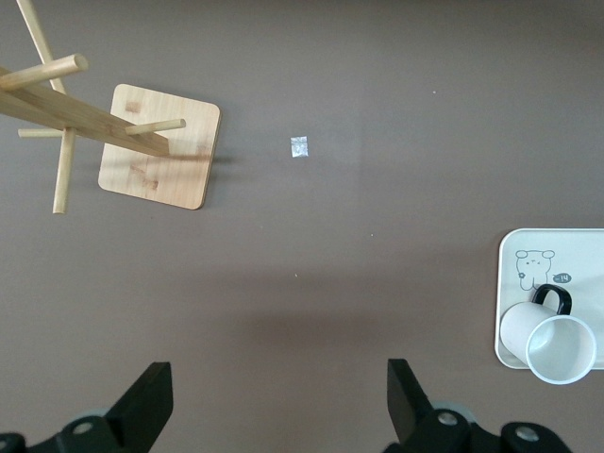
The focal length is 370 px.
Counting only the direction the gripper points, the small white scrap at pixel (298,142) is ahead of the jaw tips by 40 cm.
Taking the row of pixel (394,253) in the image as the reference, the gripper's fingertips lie below it.
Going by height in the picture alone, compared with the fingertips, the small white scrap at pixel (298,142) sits higher.
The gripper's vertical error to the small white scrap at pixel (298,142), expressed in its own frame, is 16 cm up.
